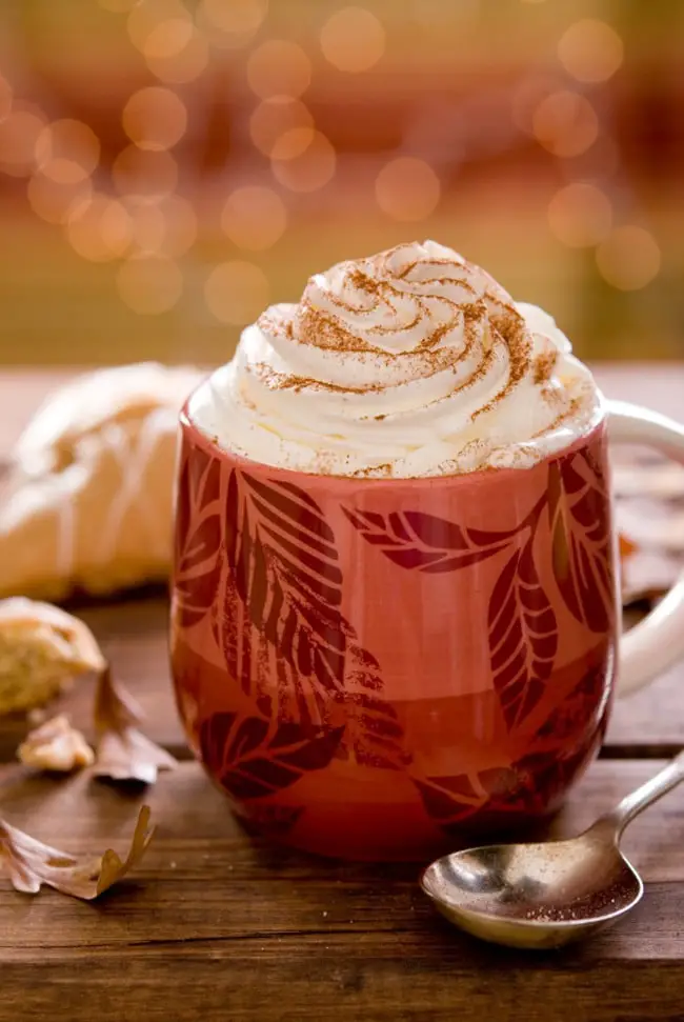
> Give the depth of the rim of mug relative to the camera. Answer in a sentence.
The rim of mug appears at a camera distance of 36 centimeters.
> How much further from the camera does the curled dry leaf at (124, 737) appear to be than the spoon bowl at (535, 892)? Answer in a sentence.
Seen from the camera, the curled dry leaf at (124, 737) lies further off than the spoon bowl at (535, 892) by about 7 centimeters.
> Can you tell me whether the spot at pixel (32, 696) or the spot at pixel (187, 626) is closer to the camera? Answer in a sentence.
Between the spot at pixel (32, 696) and the spot at pixel (187, 626), the one closer to the camera is the spot at pixel (187, 626).
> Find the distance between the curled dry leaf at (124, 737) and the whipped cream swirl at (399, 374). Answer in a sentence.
The curled dry leaf at (124, 737) and the whipped cream swirl at (399, 374) are 12 centimeters apart.
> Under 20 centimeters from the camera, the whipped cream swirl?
No.
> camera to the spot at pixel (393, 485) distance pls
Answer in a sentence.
The distance between the lens and the spot at pixel (393, 485) is 36 centimeters.
